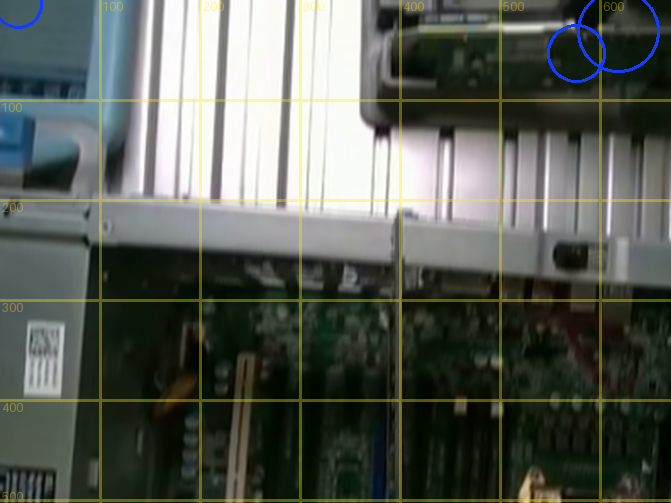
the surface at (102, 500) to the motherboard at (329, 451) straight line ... 14.4 centimetres
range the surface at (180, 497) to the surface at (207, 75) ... 24.7 centimetres
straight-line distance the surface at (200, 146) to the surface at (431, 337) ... 17.7 centimetres
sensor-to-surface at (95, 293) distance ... 24.2 centimetres
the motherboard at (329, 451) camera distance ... 37.4 centimetres
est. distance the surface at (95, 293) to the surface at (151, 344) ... 9.0 centimetres
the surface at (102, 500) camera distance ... 26.4 centimetres
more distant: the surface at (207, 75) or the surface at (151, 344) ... the surface at (207, 75)
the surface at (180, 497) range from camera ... 36.3 centimetres
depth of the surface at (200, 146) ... 40.4 centimetres
